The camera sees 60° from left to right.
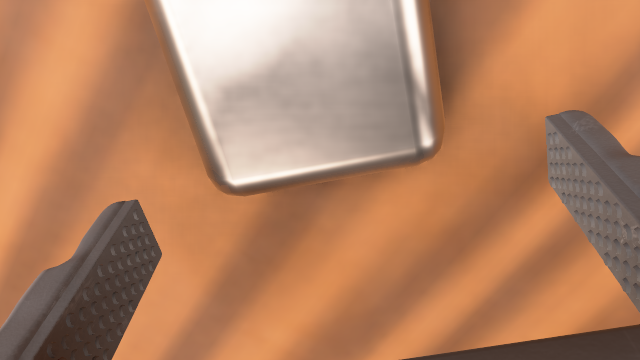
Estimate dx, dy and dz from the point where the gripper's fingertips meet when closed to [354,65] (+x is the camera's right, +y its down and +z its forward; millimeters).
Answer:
(3, -31, -16)

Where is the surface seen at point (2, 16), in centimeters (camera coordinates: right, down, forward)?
(-8.9, -4.6, 15.5)

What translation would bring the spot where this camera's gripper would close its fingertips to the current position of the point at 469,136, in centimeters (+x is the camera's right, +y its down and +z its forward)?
(4.0, -1.6, 1.4)

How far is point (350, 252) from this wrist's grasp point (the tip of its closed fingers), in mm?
42

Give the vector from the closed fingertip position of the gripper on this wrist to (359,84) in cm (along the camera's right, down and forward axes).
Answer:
(0.5, -2.7, -1.3)

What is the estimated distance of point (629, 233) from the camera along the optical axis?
10.0 centimetres

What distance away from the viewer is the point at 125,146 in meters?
0.173

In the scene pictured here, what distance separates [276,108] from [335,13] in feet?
0.093

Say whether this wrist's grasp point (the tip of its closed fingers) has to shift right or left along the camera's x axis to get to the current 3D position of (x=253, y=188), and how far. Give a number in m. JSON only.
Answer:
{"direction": "left", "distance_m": 0.024}

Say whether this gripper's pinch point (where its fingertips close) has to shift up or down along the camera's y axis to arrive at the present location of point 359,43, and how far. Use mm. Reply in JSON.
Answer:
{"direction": "up", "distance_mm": 36}

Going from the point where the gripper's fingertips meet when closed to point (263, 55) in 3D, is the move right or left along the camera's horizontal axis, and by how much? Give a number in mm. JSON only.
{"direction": "left", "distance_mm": 19}

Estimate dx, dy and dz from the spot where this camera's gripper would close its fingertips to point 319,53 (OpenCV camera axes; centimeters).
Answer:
(-0.5, -3.4, -1.7)

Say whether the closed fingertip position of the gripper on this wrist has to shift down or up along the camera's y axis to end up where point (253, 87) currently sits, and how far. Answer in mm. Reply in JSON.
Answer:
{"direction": "up", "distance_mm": 26}

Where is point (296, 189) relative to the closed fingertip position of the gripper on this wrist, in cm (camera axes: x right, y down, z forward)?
(-1.3, 0.0, 2.5)

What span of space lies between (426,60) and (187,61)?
60 millimetres

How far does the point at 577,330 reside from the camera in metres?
0.201

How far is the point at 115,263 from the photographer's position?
0.447ft

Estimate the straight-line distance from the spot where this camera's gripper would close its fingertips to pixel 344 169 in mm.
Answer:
6

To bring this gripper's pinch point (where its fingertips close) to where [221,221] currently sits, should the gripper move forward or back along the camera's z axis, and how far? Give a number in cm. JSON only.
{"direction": "forward", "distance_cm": 3.2}

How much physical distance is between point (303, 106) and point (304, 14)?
2.3 centimetres
